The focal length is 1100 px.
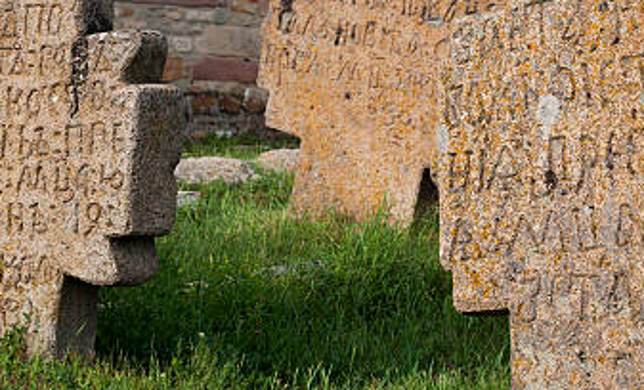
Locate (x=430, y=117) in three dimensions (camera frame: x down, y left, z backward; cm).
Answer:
(-40, -56, -565)

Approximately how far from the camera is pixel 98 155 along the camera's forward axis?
353cm

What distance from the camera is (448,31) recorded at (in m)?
5.65

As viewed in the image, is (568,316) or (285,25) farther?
(285,25)

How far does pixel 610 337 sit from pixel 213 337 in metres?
1.44

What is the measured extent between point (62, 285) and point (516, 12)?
5.63 ft

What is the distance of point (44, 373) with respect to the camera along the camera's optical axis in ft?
11.4

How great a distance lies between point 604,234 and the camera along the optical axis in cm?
303

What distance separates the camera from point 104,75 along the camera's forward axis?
3.57 metres

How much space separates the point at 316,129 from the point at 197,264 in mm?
1526

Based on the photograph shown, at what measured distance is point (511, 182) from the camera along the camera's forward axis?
10.7 feet

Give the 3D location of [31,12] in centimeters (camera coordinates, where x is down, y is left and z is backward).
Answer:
(-63, 100, -384)

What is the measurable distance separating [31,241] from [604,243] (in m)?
1.90

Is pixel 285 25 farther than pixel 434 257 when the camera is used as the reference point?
Yes

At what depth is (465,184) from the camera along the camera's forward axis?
11.1 ft

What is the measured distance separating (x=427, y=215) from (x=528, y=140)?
96.4 inches

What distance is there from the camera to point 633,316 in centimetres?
297

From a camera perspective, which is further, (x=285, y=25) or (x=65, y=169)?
(x=285, y=25)

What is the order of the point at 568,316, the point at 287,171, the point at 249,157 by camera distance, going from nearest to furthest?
the point at 568,316, the point at 287,171, the point at 249,157

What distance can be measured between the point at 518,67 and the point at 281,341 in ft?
4.41

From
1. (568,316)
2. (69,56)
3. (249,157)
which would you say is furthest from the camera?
(249,157)

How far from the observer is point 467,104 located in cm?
340

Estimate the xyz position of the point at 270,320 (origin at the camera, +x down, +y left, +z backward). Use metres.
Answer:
(0.47, 0.19, -4.17)
